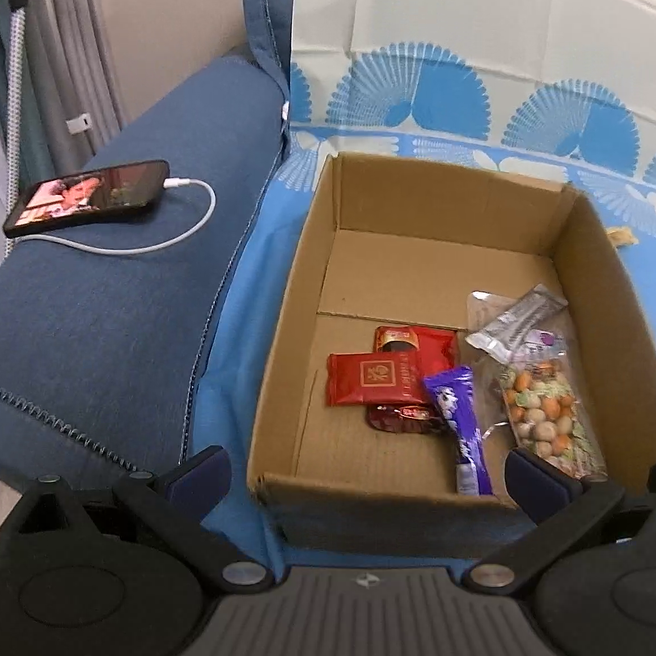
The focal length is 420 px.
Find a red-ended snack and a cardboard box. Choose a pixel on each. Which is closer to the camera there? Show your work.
Red-ended snack: at (386, 377), depth ≈ 34.0 cm
Cardboard box: at (399, 239), depth ≈ 47.1 cm
Comparison: 34.0 < 47.1
Closer: red-ended snack
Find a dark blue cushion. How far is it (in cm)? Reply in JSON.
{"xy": [71, 367], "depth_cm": 22.3}
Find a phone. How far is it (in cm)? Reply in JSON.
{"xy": [115, 193], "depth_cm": 28.7}
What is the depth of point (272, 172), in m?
0.565
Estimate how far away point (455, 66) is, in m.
0.548
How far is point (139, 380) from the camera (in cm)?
26.8
